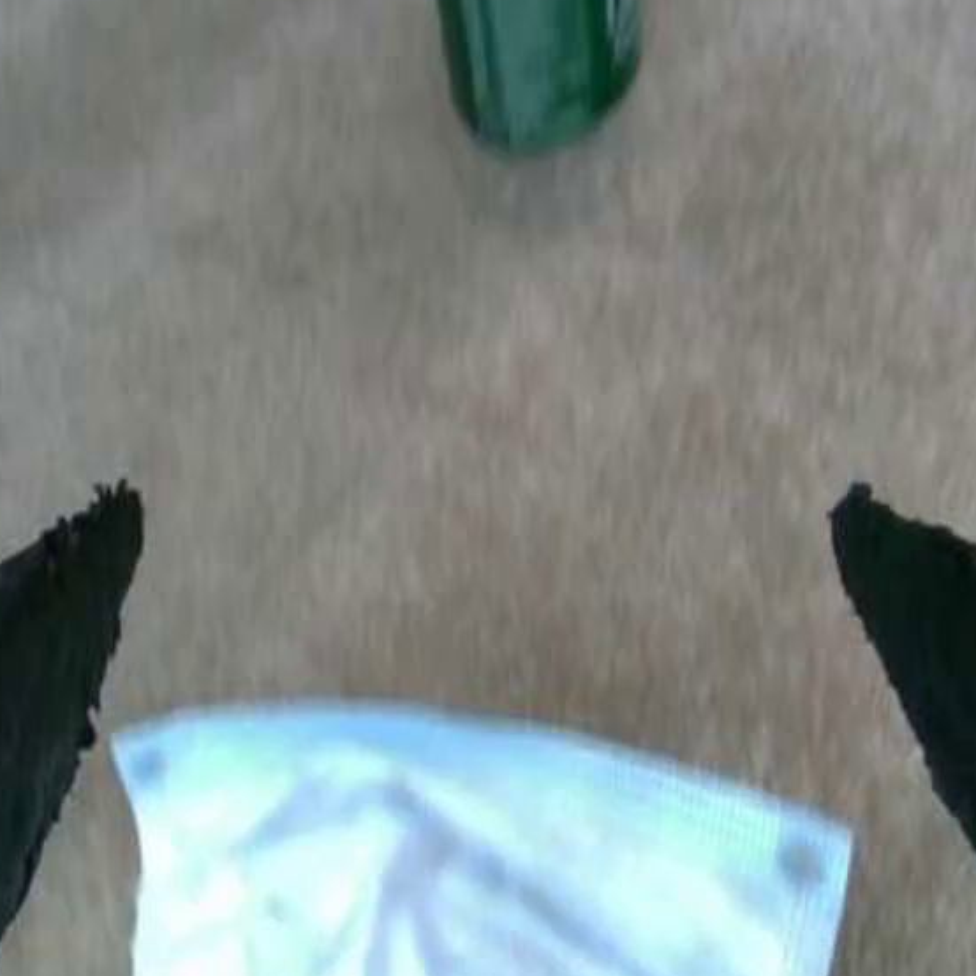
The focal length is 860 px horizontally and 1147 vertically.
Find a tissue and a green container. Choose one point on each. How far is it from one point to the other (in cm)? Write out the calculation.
Tissue: pixel (478, 892), depth ≈ 19.7 cm
Green container: pixel (534, 11), depth ≈ 23.4 cm
Difference in the image plane ≈ 16.9 cm
Depth difference = 23.4 − 19.7 = 3.7 cm
Distance = √(difference in the image plane² + depth difference²) = √(16.9² + 3.7²) = 17.3 cm
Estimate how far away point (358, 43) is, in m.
0.324
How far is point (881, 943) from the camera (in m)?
0.189
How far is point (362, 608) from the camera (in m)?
0.251
